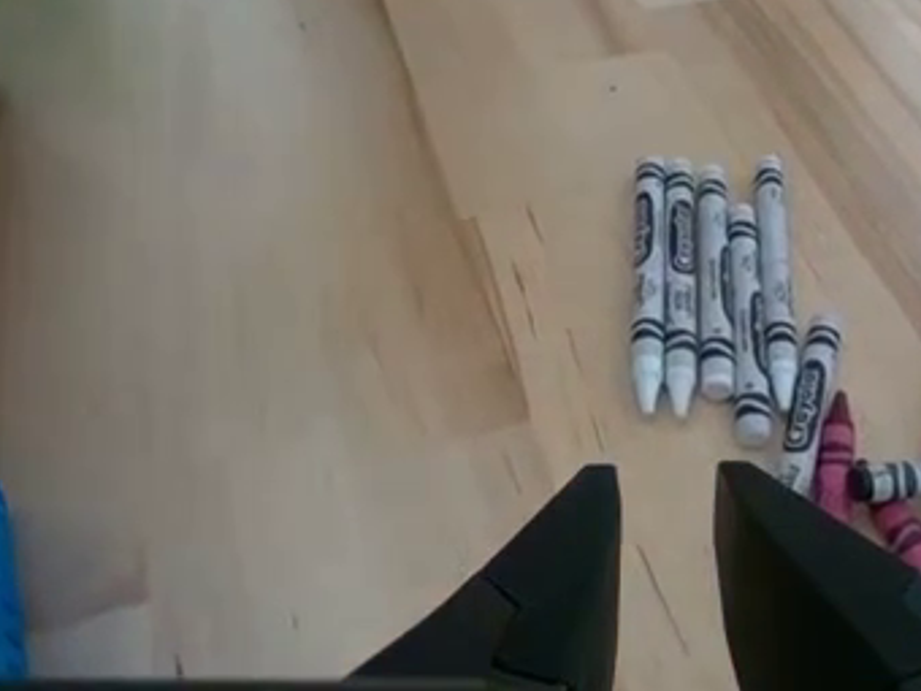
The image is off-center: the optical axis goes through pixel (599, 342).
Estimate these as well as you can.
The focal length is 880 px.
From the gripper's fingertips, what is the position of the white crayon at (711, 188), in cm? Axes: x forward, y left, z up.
(15.7, -2.5, 6.5)
